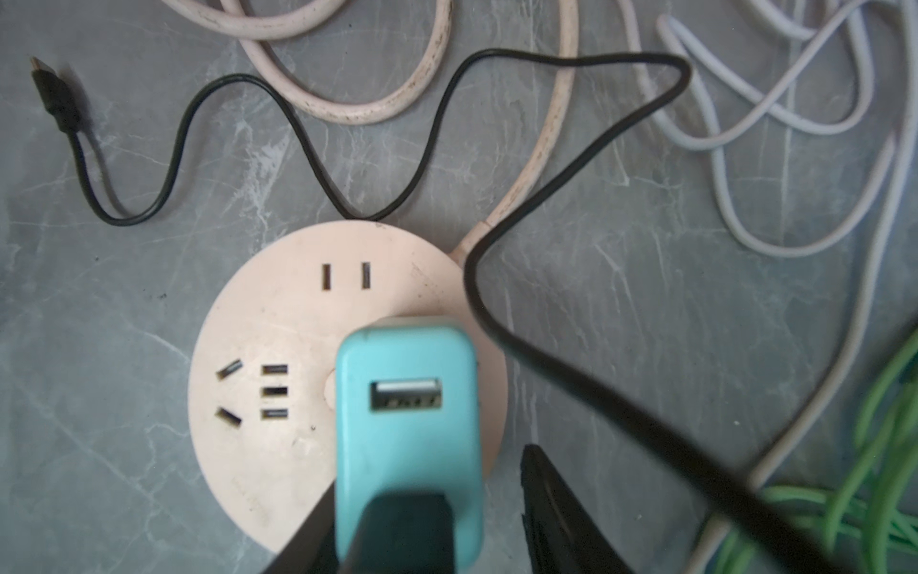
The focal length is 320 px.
Starting from the current fingertip position, how should the arm move in the gripper frame to reach the teal plug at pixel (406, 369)? In inches, please. Positive means right and down and forward.
Answer: (-0.3, -1.9, -0.7)
